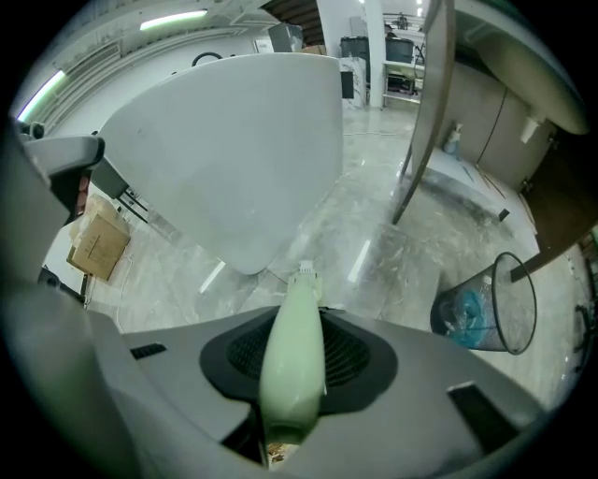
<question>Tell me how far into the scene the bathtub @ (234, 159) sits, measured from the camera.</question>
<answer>260mm.</answer>
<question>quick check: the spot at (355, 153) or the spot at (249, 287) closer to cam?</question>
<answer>The spot at (249, 287).</answer>
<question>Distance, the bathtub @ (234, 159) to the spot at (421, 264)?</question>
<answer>670mm.</answer>
